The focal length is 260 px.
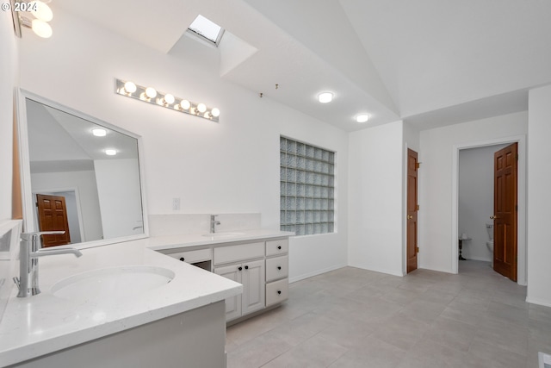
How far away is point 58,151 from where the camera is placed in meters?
1.40

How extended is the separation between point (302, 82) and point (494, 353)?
280 cm

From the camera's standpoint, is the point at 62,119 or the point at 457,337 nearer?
the point at 62,119

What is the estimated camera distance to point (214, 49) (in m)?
2.65

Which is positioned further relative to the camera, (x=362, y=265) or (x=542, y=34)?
(x=362, y=265)

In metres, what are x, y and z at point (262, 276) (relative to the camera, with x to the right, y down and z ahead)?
(-0.12, 0.84, 2.37)

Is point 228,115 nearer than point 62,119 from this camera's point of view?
No

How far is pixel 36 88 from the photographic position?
1637 millimetres

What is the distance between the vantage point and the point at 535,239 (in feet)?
9.13

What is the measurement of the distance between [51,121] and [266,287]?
78.5 inches

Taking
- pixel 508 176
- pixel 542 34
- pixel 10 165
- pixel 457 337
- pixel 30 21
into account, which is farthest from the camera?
pixel 508 176

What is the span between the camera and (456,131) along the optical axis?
4.12 meters

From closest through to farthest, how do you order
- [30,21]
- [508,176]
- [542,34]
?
[30,21] < [542,34] < [508,176]

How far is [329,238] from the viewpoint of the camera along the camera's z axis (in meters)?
4.04

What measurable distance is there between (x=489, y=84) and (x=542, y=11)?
766mm

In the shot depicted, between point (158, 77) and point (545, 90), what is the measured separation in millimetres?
3996

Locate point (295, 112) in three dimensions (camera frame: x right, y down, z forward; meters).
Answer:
(0.28, -0.99, 3.59)

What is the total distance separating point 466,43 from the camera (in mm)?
2797

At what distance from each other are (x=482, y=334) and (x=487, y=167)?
172 inches

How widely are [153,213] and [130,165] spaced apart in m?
0.45

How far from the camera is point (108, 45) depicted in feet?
6.52

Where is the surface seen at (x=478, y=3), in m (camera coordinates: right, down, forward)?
(1.97, -1.76, 2.51)

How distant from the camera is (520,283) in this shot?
3.43 meters
